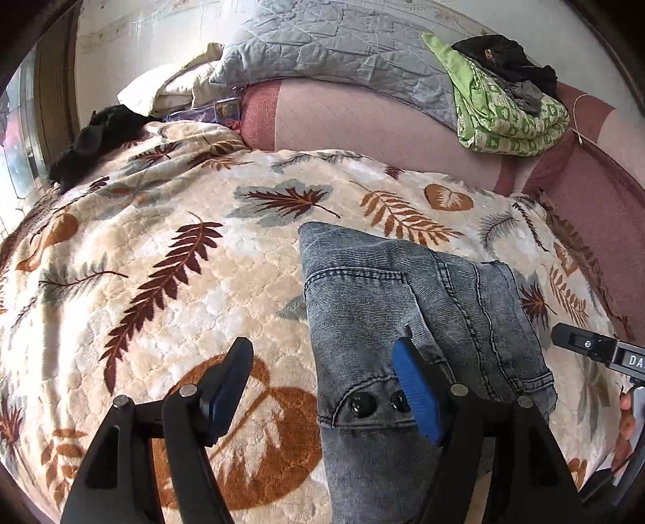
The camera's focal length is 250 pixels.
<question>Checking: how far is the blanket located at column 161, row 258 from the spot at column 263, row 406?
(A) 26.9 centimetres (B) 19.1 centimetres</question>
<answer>(B) 19.1 centimetres</answer>
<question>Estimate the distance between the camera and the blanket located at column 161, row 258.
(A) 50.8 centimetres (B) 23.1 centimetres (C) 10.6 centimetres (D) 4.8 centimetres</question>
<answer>(B) 23.1 centimetres</answer>
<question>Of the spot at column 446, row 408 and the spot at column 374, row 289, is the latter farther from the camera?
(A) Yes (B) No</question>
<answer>(A) Yes</answer>
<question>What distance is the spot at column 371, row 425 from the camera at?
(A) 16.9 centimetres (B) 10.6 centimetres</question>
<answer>(B) 10.6 centimetres</answer>
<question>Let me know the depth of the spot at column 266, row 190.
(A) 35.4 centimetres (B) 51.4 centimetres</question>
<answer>(A) 35.4 centimetres</answer>
